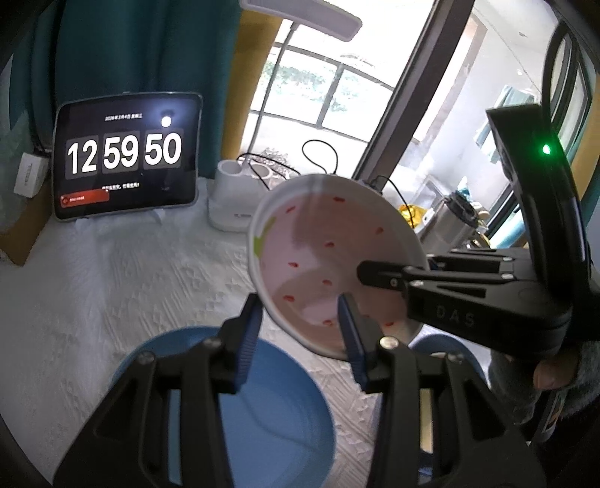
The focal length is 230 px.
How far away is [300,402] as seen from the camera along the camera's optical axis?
0.584 ft

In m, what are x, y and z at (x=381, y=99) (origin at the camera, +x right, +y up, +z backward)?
(0.761, 1.298, -1.706)

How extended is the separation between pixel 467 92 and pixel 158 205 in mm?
2606

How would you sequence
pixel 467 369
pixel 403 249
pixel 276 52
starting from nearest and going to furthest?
pixel 467 369, pixel 403 249, pixel 276 52

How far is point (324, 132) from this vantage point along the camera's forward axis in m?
1.87

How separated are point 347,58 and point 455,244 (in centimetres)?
182.7

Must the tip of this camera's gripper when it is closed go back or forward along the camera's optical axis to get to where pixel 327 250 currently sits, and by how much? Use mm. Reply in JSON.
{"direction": "forward", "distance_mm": 47}

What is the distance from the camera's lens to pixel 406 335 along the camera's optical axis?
114mm

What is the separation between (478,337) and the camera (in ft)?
0.21

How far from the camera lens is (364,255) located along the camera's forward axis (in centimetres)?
17.4

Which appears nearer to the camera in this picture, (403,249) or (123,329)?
(403,249)

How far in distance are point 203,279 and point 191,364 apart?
0.704 feet

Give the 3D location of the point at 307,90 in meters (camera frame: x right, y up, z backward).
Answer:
(0.073, 1.242, -1.594)

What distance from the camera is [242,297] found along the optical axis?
268 mm

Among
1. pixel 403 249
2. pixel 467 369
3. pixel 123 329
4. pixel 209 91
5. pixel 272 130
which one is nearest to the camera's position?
pixel 467 369

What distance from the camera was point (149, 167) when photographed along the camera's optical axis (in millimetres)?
271

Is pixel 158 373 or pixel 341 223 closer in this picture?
pixel 158 373

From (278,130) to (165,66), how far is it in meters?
1.64

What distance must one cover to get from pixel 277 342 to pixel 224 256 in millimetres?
135

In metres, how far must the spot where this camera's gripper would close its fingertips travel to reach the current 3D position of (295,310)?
0.02

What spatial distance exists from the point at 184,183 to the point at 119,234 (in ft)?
0.41

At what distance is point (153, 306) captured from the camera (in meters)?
0.21

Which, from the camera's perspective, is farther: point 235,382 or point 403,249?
point 403,249

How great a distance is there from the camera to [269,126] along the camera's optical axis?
169.1 centimetres

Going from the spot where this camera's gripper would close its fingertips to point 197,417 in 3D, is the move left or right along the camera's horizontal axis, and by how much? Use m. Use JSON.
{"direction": "left", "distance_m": 0.027}

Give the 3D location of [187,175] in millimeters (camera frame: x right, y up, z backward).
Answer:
(-168, 101, -309)

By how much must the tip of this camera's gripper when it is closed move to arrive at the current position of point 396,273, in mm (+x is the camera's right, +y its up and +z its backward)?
(65, 15, -10)
